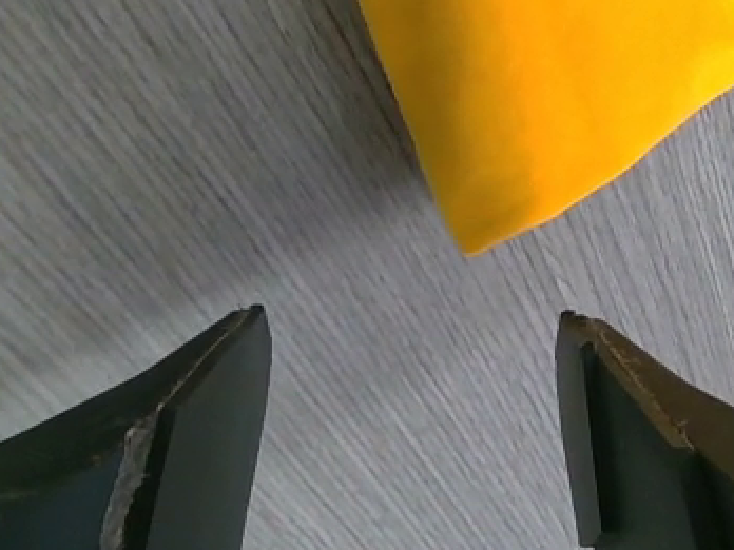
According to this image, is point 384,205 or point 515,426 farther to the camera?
point 515,426

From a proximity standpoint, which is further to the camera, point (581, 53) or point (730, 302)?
point (730, 302)

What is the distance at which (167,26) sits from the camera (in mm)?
140

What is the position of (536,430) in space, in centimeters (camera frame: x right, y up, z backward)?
(4.7, -4.3, -22.7)

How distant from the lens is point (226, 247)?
0.162 meters

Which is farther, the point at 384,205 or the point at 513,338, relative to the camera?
the point at 513,338

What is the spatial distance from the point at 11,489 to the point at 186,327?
0.097 meters

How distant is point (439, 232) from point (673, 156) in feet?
0.229

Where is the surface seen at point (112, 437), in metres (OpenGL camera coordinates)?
(-0.026, -0.017, -0.089)

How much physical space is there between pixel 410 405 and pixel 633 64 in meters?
0.095

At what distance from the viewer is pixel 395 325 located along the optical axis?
18.9 cm

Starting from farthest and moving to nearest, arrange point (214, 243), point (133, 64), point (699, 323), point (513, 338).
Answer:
1. point (699, 323)
2. point (513, 338)
3. point (214, 243)
4. point (133, 64)

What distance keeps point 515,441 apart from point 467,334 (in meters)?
0.043

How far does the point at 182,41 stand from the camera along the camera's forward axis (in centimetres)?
14.2

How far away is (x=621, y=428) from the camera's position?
0.357 ft

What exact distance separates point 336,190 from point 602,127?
54 mm

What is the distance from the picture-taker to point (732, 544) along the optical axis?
6.9 cm

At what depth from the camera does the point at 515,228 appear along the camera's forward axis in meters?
0.161

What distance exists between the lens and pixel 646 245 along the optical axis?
21.5cm

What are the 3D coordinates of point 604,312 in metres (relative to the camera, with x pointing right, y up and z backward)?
(0.064, -0.010, -0.219)

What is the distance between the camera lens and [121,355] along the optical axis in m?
0.162

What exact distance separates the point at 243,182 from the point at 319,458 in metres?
0.072

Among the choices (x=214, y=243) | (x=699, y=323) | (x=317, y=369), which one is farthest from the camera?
(x=699, y=323)
